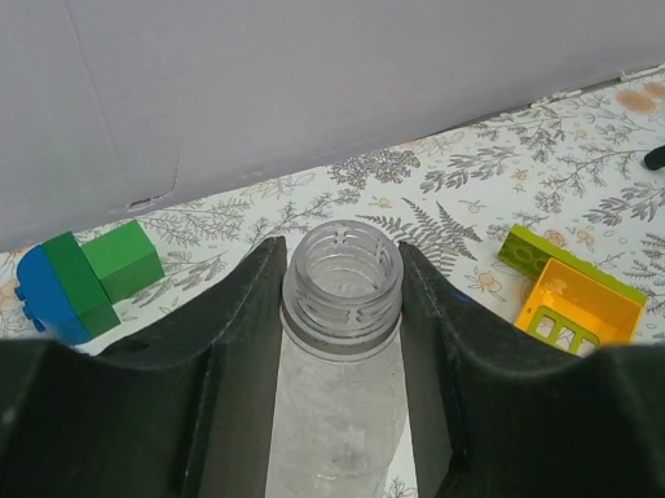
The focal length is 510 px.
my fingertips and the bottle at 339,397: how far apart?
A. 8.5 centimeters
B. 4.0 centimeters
B.
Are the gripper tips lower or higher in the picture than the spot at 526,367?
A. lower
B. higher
B.
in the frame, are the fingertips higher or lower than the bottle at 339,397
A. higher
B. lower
A.
